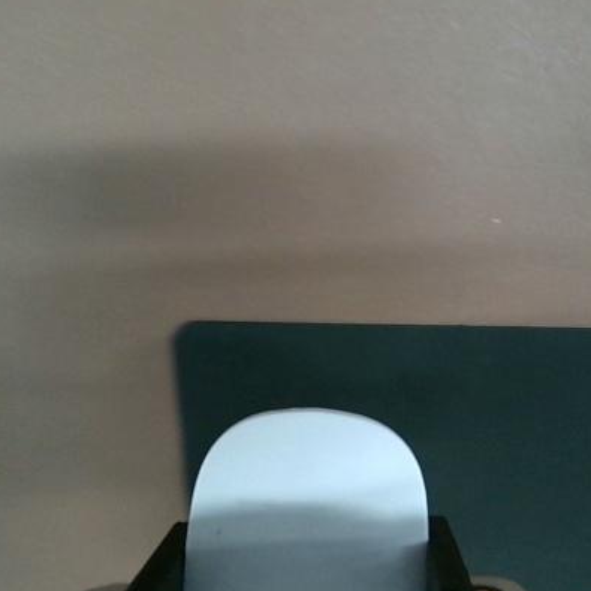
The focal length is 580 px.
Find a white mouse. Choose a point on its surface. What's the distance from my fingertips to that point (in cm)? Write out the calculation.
Where the fingertips would meet: pixel (310, 544), depth ≈ 16.4 cm
White mouse: pixel (305, 515), depth ≈ 13.6 cm
Ahead = object depth − fingertip depth = 13.6 − 16.4 = -2.8 cm
Right of the fingertips ≈ 0.1 cm
Down from the fingertips ≈ -1.7 cm
Straight-line distance = √(ahead² + right² + down²) = √((-2.8)² + 0.1² + (-1.7)²) = 3.3 cm
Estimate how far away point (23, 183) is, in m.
0.22
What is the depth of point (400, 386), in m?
0.24
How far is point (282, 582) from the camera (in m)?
0.13
